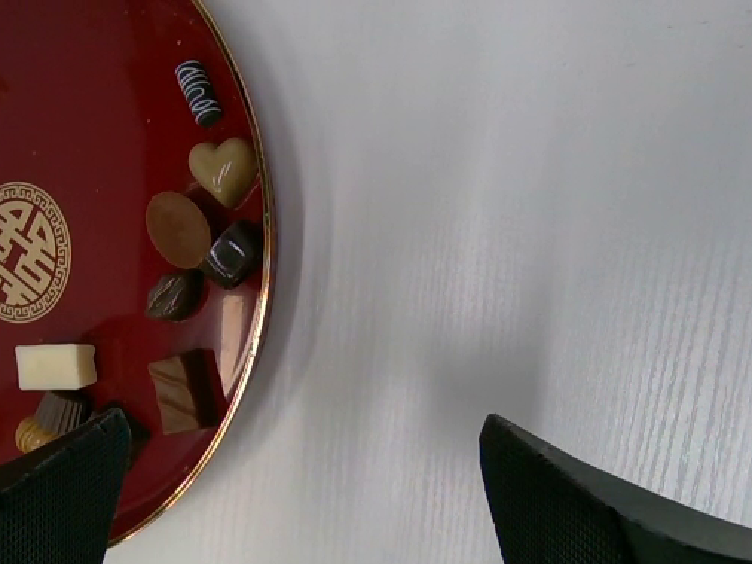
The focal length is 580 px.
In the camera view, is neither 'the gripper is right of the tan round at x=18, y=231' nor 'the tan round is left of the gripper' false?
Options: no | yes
yes
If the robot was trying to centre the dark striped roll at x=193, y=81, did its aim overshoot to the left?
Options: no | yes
no
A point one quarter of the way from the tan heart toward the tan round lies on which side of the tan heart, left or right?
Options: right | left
left
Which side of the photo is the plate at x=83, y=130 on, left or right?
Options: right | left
left
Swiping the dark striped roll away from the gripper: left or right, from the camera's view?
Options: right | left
left
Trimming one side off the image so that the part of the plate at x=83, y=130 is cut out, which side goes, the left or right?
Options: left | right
left
